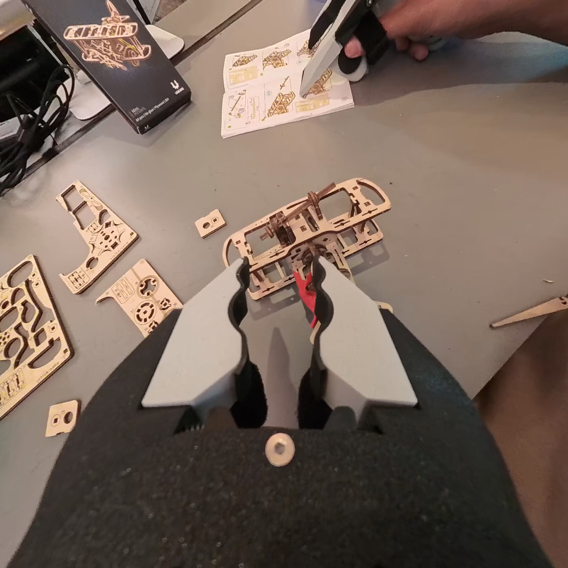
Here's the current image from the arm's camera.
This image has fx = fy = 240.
Q1. Check: the point at [25, 3] nearer than 10 cm to camera?
A1. no

Q2. Compute the depth of the point at [308, 6] in camera coordinates. (Unit: centimetres)
A2. 37.8 cm

Q3. I wonder if the point at [564, 154] is further away from the camera than the point at [550, 338].
A3. yes

Q4. Say the depth of the point at [36, 409]. (Unit: centimetres)
A4. 22.1 cm

Q5. From where this photo was taken, how far away is the point at [278, 185], in centimetres?
A5. 26.0 cm

Q6. Quick one: depth of the point at [4, 18], in centimetres?
A6. 27.3 cm

